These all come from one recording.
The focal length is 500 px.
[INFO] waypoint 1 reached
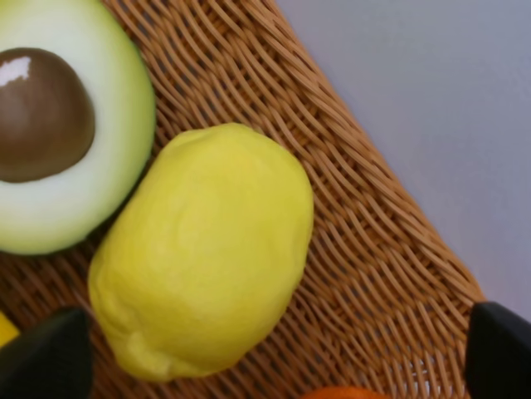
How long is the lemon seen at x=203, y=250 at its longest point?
About 8.1 centimeters.
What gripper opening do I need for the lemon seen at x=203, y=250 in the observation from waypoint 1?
5.5 centimeters or so.
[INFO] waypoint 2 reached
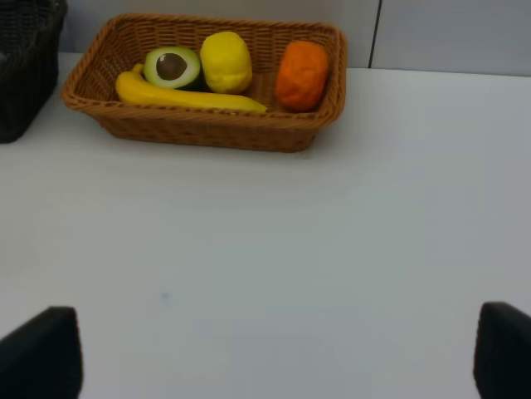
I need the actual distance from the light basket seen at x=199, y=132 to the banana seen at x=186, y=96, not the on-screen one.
Estimated: 4.4 centimeters.
